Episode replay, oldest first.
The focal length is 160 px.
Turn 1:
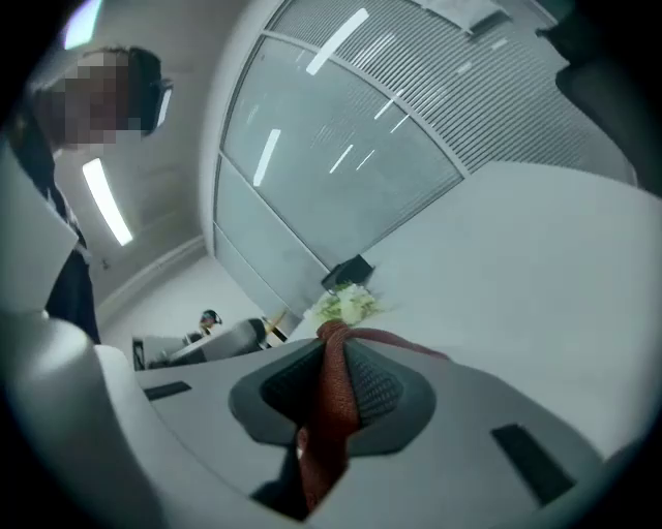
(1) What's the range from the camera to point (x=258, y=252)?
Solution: 66.3 inches or so.
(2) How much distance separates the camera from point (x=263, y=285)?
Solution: The depth is 80.6 inches.
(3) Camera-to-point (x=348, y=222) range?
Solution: About 38.2 inches from the camera.
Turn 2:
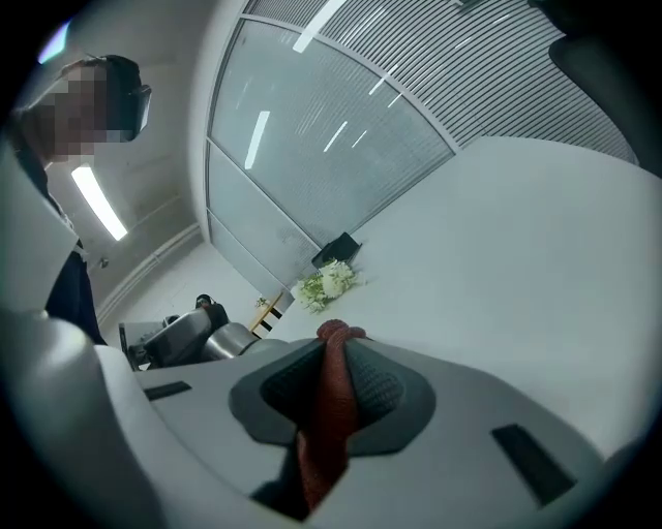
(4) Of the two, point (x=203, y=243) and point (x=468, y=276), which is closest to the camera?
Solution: The closer one is point (x=468, y=276).
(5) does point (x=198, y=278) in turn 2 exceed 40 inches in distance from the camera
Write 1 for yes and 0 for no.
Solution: 1
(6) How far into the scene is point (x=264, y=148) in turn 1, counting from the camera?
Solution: Close to 37.0 inches.
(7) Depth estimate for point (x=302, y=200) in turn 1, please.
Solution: Somewhere near 40.9 inches.
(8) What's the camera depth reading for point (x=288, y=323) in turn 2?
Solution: 21.1 inches from the camera.
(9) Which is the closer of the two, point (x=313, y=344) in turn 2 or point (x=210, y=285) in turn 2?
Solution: The nearer one is point (x=313, y=344) in turn 2.
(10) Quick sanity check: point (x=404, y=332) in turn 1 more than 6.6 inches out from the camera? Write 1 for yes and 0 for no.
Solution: 1
